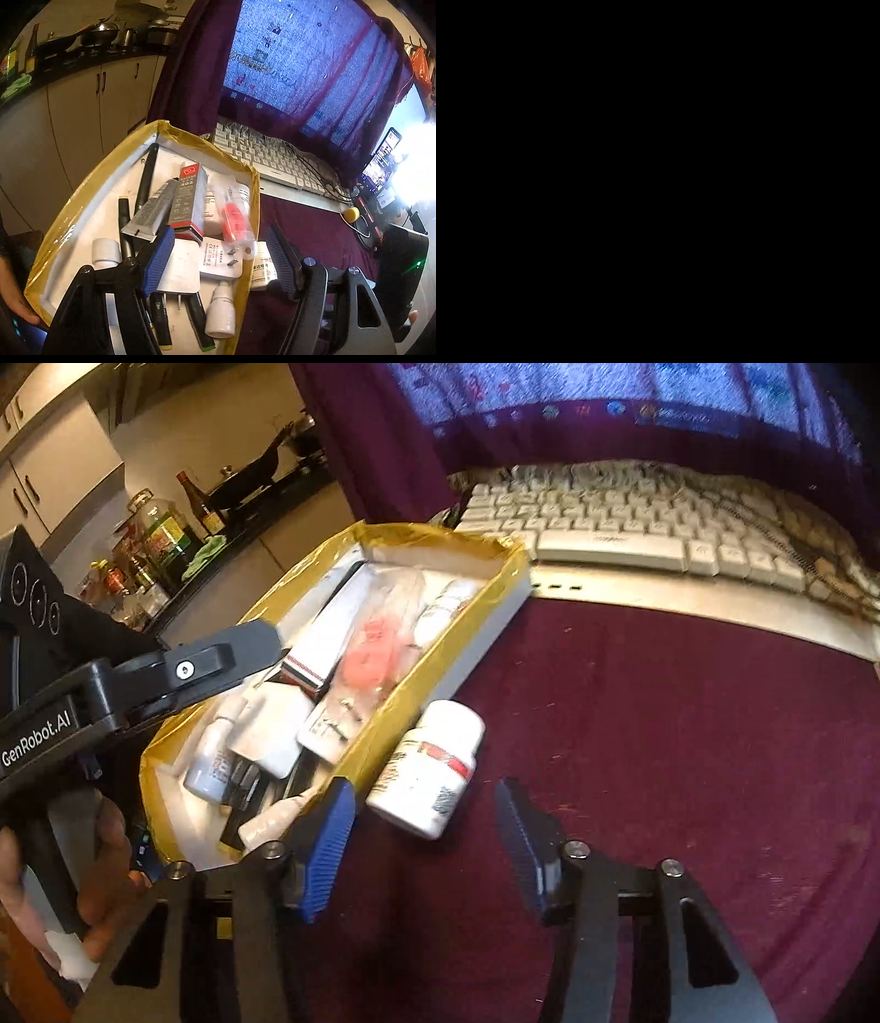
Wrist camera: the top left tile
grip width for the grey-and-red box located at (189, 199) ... 34 mm
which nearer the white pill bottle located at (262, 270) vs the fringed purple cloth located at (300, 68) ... The white pill bottle
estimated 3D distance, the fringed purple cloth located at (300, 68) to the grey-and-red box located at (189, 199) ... 301 mm
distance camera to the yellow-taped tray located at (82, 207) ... 127 mm
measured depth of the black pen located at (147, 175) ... 204 mm
